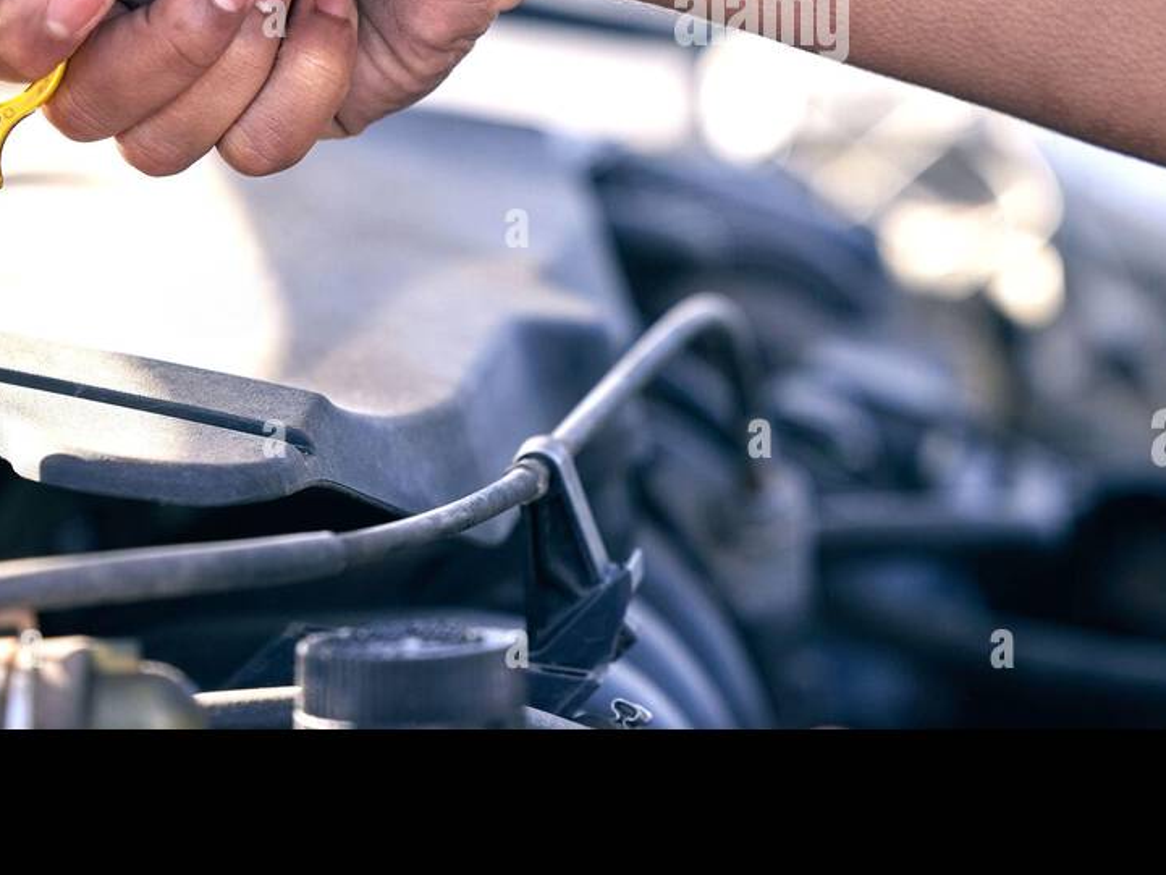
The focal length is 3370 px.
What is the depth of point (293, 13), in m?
0.874
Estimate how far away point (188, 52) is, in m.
0.835
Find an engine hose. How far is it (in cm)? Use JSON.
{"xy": [283, 547], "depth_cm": 70.5}
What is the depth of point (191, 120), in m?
0.861
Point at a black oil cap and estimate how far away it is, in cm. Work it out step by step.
Position in the image: (409, 676)
Edges: (296, 678), (528, 676)
Size in the image = sqrt((528 - 296)^2 + (678 - 676)^2) = 232 px
Physical size: about 4.7 cm
Depth = focal length * physical size / size in the image = 3370 * 4.7 / 232 = 68.3 cm
